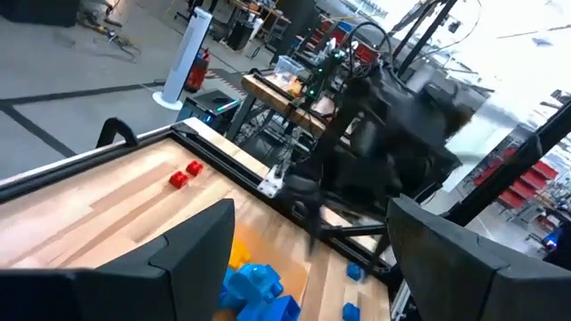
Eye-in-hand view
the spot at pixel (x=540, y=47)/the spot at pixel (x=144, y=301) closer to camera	The spot at pixel (x=144, y=301)
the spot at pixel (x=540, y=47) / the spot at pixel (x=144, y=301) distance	531.3 centimeters
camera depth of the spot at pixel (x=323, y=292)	63.4 centimeters
